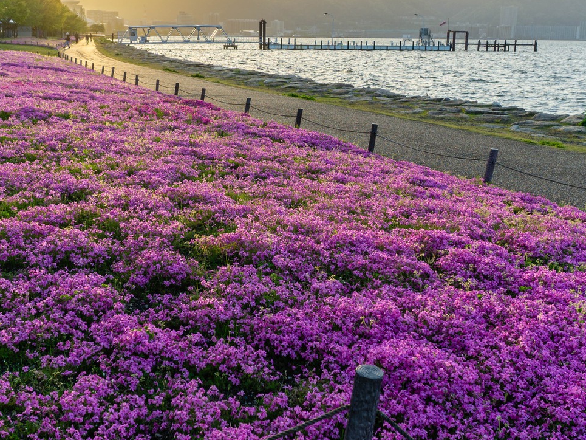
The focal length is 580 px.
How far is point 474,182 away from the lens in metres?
18.1

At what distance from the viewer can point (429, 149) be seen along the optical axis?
24.5 meters

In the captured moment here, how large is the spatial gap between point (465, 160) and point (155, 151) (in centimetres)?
1163

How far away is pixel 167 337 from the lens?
741 cm

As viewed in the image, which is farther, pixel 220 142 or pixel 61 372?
pixel 220 142

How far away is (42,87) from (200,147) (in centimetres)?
1648

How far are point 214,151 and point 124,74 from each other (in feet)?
105

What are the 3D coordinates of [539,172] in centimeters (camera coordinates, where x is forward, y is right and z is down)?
(2158, 857, -163)

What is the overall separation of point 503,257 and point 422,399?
5.25 meters

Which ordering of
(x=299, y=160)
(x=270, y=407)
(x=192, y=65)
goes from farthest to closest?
(x=192, y=65) → (x=299, y=160) → (x=270, y=407)

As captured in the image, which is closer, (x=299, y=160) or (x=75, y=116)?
(x=299, y=160)

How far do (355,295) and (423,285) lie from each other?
4.77 ft

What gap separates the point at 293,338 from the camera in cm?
777

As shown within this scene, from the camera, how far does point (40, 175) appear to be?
13884 millimetres

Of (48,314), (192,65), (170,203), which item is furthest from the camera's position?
(192,65)

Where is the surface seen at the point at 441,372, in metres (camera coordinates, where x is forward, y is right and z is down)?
(7.05, 1.74, 1.83)

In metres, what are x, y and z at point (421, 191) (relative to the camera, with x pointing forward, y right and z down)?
(15.78, 3.30, -0.71)

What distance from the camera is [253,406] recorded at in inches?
255

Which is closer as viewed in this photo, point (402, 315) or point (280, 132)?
point (402, 315)

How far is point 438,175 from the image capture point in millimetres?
18370

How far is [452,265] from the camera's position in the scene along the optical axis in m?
10.7

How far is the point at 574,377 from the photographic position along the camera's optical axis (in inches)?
289

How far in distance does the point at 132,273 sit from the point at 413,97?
4107 cm
